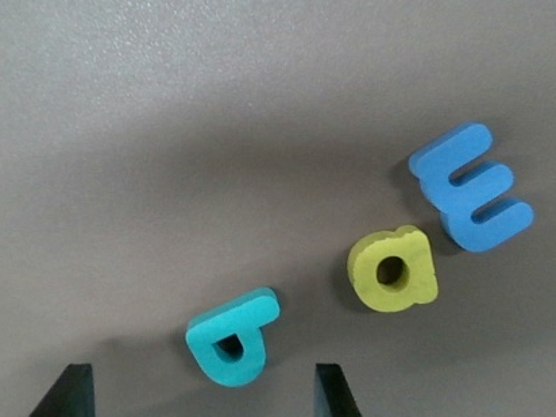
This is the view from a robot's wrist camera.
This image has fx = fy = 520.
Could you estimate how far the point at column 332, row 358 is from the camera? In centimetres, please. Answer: 17.5
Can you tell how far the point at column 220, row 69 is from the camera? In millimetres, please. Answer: 151
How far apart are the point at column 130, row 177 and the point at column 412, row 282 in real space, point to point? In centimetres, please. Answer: 9.2
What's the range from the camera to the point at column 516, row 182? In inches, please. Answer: 6.5
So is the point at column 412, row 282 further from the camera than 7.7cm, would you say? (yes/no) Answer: yes
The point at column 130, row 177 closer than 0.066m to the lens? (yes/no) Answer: no
